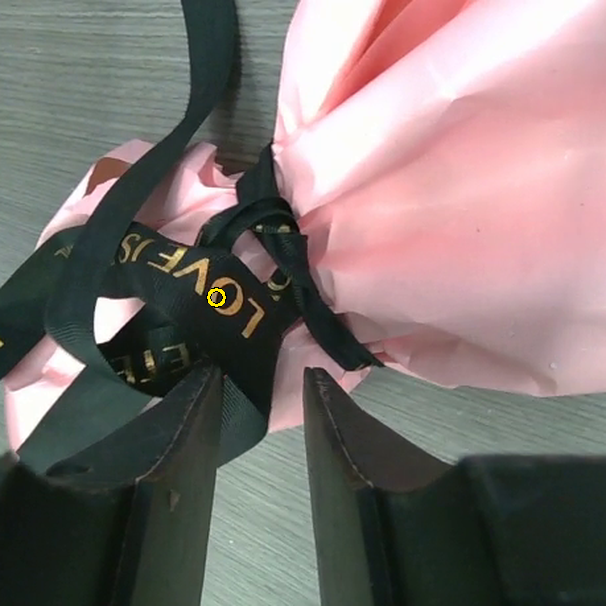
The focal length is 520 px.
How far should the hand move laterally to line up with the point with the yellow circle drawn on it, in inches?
left by 0.4in

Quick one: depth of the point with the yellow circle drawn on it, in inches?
5.4in

